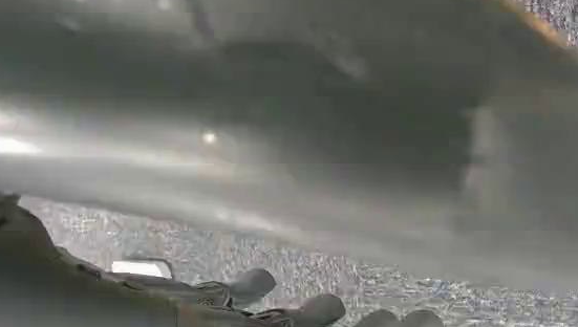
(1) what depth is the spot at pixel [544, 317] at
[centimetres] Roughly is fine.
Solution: roughly 58 cm
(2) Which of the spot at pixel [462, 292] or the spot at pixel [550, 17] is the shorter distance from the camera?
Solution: the spot at pixel [550, 17]
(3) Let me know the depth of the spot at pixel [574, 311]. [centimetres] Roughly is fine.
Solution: roughly 55 cm
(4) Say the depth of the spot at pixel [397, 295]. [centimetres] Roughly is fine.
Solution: roughly 72 cm
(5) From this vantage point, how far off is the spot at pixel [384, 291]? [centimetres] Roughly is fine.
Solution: roughly 73 cm
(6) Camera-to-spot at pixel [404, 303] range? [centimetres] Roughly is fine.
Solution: roughly 71 cm
